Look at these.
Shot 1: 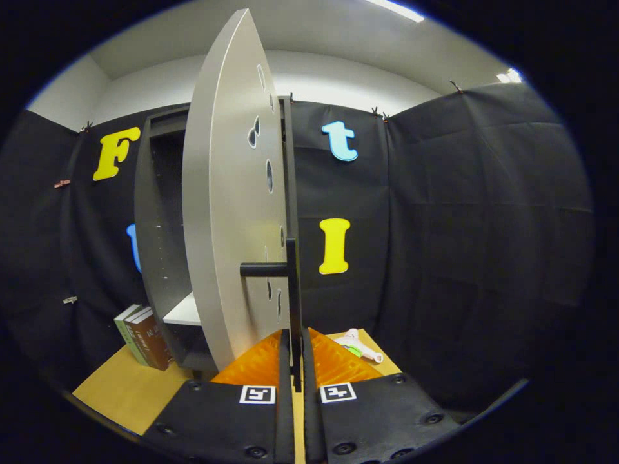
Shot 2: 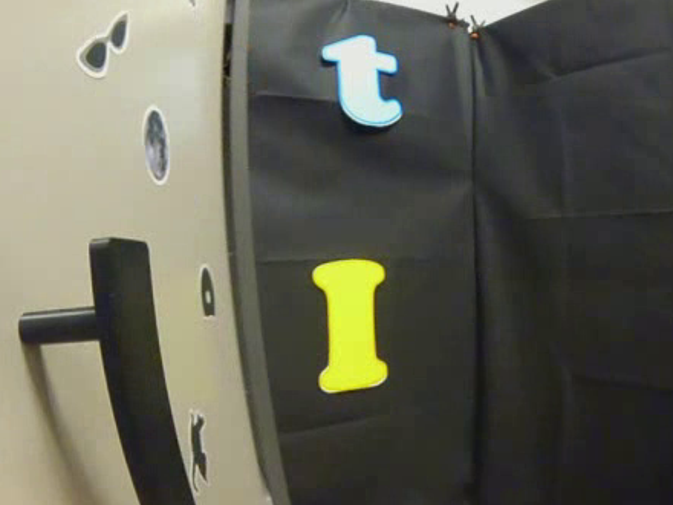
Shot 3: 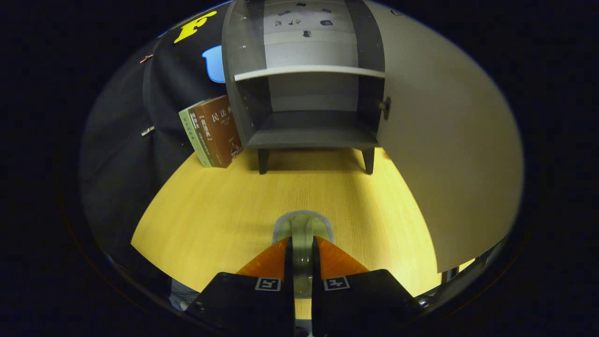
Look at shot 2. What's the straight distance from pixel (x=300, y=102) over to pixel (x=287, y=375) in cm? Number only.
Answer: 55.5
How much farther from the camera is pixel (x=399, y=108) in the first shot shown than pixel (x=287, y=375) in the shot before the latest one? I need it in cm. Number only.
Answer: 12.6
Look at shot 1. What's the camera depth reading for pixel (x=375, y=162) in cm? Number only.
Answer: 90.2
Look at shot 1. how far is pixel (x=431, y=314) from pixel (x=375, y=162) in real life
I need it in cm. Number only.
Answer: 81.1
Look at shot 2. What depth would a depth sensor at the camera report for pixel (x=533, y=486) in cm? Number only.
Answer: 85.2
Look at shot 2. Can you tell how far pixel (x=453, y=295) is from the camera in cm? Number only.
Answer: 94.9
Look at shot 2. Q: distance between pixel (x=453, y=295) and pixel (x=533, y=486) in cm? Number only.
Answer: 48.1
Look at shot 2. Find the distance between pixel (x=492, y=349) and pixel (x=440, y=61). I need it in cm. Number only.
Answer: 69.8
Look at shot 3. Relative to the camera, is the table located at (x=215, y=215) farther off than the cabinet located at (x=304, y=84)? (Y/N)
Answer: N
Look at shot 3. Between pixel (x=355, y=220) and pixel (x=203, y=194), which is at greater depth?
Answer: pixel (x=203, y=194)
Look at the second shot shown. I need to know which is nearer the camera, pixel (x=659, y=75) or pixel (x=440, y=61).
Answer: pixel (x=659, y=75)
